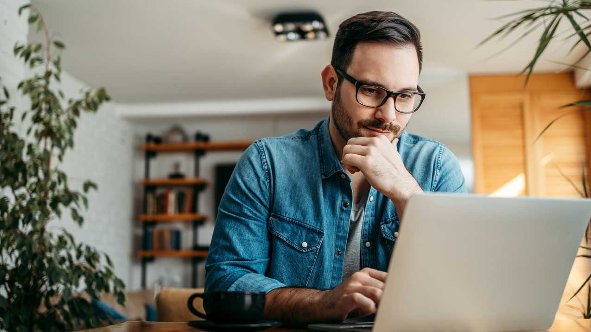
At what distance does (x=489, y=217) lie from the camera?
2.39 feet

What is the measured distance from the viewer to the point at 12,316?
2.53m

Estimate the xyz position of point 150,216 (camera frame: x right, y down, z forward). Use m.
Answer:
(-1.67, 0.58, 6.41)

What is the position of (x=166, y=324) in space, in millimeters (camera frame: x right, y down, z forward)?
(-227, 279, 979)

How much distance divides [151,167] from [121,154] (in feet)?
1.60

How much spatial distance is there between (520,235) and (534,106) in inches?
179

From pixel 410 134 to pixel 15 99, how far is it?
8.43 feet

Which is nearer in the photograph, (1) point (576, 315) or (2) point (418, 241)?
(2) point (418, 241)

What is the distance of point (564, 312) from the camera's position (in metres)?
4.09

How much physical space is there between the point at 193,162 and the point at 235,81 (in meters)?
1.71

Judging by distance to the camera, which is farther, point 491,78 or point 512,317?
point 491,78

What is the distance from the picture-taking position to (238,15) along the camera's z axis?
12.5 feet

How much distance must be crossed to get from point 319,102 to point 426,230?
5.37m

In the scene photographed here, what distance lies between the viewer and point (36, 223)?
2.58 metres

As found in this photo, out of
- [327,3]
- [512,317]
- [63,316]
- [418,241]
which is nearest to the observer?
[418,241]

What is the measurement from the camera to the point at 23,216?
2628mm

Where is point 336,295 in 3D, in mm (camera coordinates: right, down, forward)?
(65, 203, 870)

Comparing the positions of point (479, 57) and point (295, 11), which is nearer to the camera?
point (295, 11)

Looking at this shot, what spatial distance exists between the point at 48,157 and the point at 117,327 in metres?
2.12

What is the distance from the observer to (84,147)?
5415 mm

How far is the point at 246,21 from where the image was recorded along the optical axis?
391cm

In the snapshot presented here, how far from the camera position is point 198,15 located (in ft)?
12.4

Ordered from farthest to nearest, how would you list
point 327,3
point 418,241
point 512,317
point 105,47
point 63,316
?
point 105,47 → point 327,3 → point 63,316 → point 512,317 → point 418,241
